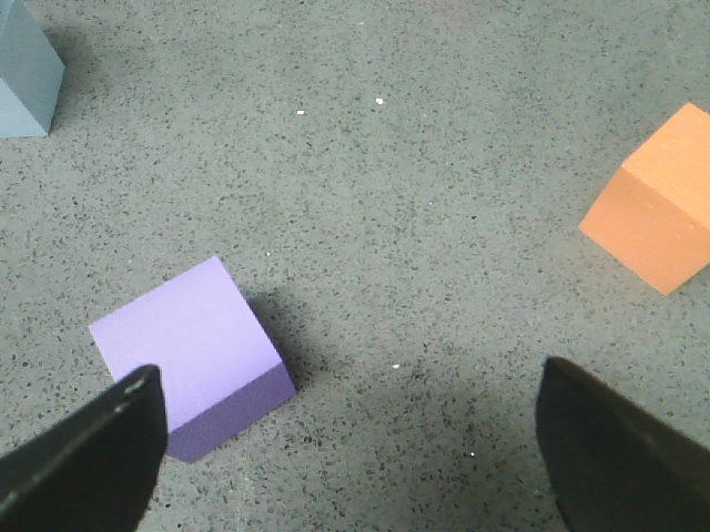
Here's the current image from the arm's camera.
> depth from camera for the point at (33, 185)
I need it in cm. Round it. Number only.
34
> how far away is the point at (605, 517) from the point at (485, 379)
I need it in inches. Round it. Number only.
8
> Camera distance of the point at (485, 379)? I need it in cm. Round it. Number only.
28
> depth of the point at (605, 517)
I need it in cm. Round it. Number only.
9
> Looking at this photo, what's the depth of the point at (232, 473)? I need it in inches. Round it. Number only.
10
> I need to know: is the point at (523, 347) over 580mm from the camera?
No
